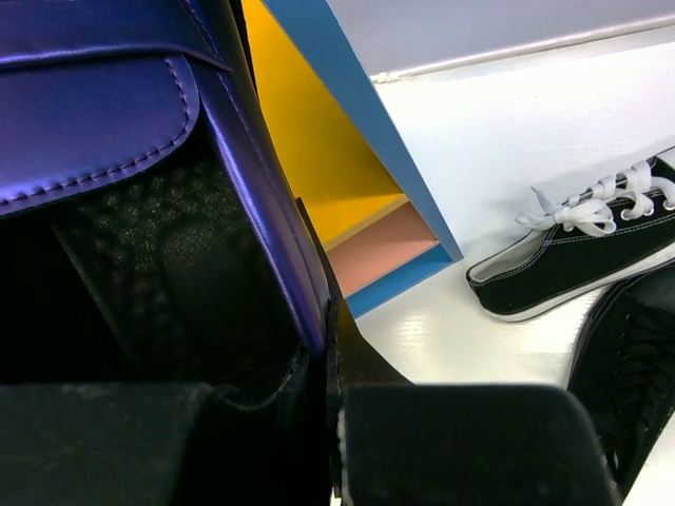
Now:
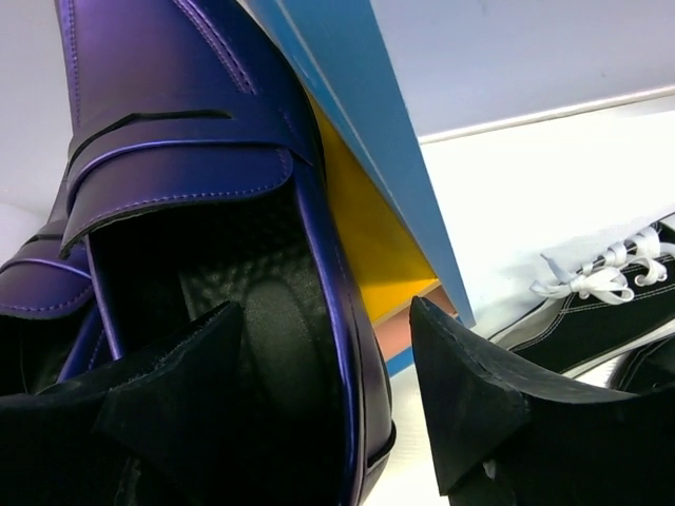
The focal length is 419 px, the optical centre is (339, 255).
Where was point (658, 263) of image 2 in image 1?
[646, 197]
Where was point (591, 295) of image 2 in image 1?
[575, 228]
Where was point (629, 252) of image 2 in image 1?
[618, 186]
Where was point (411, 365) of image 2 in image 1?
[399, 294]
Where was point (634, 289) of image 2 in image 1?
[618, 222]
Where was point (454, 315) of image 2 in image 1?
[434, 242]
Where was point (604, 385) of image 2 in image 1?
[582, 317]
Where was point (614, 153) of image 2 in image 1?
[621, 85]
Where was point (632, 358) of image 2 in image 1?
[611, 291]
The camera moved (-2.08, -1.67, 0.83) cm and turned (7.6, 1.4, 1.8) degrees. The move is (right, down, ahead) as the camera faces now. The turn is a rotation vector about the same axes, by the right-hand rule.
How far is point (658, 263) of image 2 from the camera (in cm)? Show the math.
In image 1: (646, 197)
Lens distortion: small
Without the rotation = (646, 197) rotated by (-7.6, -1.4, -1.8) degrees = (626, 244)
Disparity in x = 626 - 658 = -32 px
Pixels from centre = 626 - 339 = 287 px
Depth = (focal length * move right - pixels from centre * move ahead) / disparity = (419 * (-2.08) - 287 * 0.83) / (-32) = (-871.52 - 238.21) / (-32) = -1109.73 / (-32) = 34.7 cm
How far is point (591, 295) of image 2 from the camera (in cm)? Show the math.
In image 1: (575, 228)
Lens distortion: small
Without the rotation = (575, 228) rotated by (-7.6, -1.4, -1.8) degrees = (561, 276)
Disparity in x = 561 - 591 = -30 px
Pixels from centre = 561 - 339 = 222 px
Depth = (focal length * move right - pixels from centre * move ahead) / disparity = (419 * (-2.08) - 222 * 0.83) / (-30) = (-871.52 - 184.26) / (-30) = -1055.78 / (-30) = 35.2 cm
